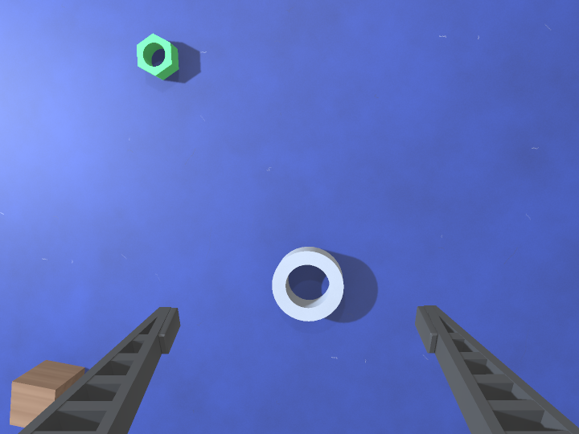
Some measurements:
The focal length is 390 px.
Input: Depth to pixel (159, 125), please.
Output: approximately 29.9 cm
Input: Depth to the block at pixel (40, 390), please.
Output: approximately 29.2 cm
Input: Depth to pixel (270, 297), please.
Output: approximately 30.3 cm
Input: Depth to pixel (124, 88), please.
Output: approximately 29.9 cm
